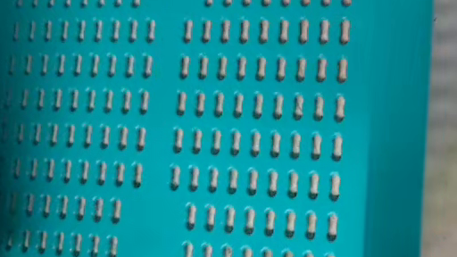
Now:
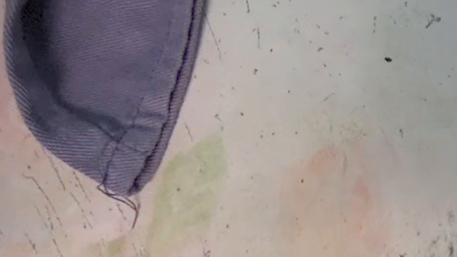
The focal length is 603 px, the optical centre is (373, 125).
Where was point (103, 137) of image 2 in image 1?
hidden
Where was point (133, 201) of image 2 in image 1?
hidden
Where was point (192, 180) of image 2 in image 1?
out of view
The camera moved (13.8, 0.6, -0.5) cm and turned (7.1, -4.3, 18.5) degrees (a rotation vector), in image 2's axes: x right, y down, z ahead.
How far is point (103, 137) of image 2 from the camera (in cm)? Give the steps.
In image 1: hidden, so can't triangulate
Depth by eye: about 24.2 cm
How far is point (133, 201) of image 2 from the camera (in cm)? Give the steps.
In image 1: hidden, so can't triangulate
Depth by eye: about 24.6 cm
